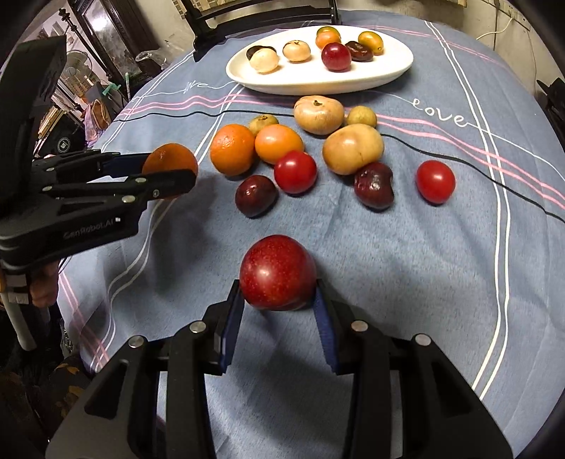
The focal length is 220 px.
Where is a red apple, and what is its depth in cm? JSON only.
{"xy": [277, 271], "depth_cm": 9.9}
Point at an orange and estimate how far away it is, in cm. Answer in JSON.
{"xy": [275, 141], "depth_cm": 15.9}
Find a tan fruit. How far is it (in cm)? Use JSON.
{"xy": [356, 145], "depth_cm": 12.7}
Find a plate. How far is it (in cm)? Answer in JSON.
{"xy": [326, 82], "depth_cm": 16.0}
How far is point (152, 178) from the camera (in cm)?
11.4
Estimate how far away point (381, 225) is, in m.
0.138
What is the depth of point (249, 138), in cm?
16.4
